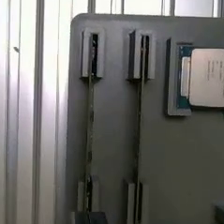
(1) Need depth of the processor chip @ <214, 75> from the camera.
Solution: Judging by eye, the processor chip @ <214, 75> is 28.1 centimeters from the camera.
(2) What's the depth of the spot at <87, 205> in this frame?
Solution: The spot at <87, 205> sits 26.8 centimeters from the camera.
(3) How far is the grey tray @ <182, 171> from the spot at <155, 131>?
Solution: The grey tray @ <182, 171> and the spot at <155, 131> are 3.8 centimeters apart.
